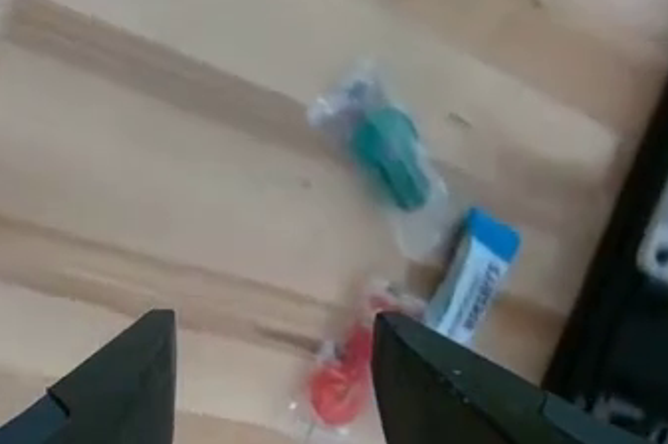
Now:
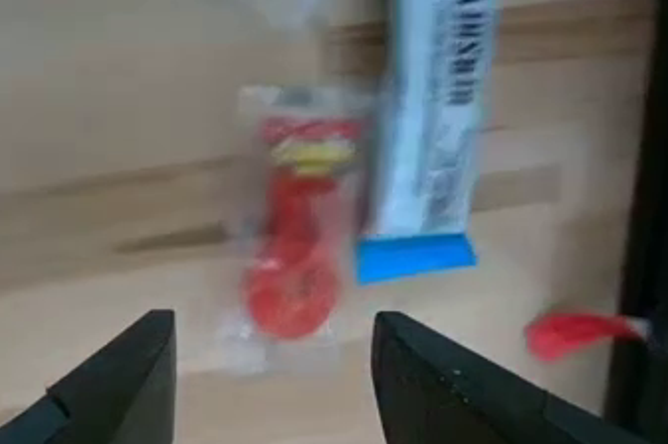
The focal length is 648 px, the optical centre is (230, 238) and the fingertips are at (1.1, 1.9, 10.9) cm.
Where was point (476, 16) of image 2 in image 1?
[489, 289]
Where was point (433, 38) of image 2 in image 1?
[469, 289]
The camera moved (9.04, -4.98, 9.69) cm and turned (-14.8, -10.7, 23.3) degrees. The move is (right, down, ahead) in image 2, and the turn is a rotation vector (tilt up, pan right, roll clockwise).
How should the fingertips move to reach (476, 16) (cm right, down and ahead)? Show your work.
Match in image 1: (489, 289)
Lens distortion: small
With the camera's turn undone = (489, 289) rotated by (14.8, 10.7, -23.3) degrees = (615, -29)
Parallax in x = 615 - 476 = 139 px
Pixels from centre = 615 - 230 = 385 px
Depth = (focal length · move right - pixels from centre · move ahead) / parallax = (648 · 9.04 - 385 · 9.69) / 139 = (5857.92 - 3730.65) / 139 = 2127.27 / 139 = 15.3 cm
Right of the camera = (x - centre x) · depth / focal length = (476 - 230) · 15.3 / 648 = 5.8 cm
Down from the camera = (y - centre y) · depth / focal length = (16 - 238) · 15.3 / 648 = -5.2 cm
Offset = (right, down, depth) - fingertips = (5.8, -5.2, 15.3) - (1.1, 1.9, 10.9) = (4.7, -7.1, 4.4) cm
Would the fingertips close on that exact spot? no
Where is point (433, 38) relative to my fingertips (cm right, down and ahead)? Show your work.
Match in image 1: (469, 289)
Lens distortion: small
With the camera's turn undone = (469, 289) rotated by (14.8, 10.7, -23.3) degrees = (592, -18)
Parallax in x = 592 - 433 = 159 px
Pixels from centre = 592 - 230 = 362 px
Depth = (focal length · move right - pixels from centre · move ahead) / parallax = (648 · 9.04 - 362 · 9.69) / 159 = (5857.92 - 3507.78) / 159 = 2350.14 / 159 = 14.8 cm
Right of the camera = (x - centre x) · depth / focal length = (433 - 230) · 14.8 / 648 = 4.6 cm
Down from the camera = (y - centre y) · depth / focal length = (38 - 238) · 14.8 / 648 = -4.6 cm
Offset = (right, down, depth) - fingertips = (4.6, -4.6, 14.8) - (1.1, 1.9, 10.9) = (3.5, -6.5, 3.9) cm
Would the fingertips close on that exact spot? no
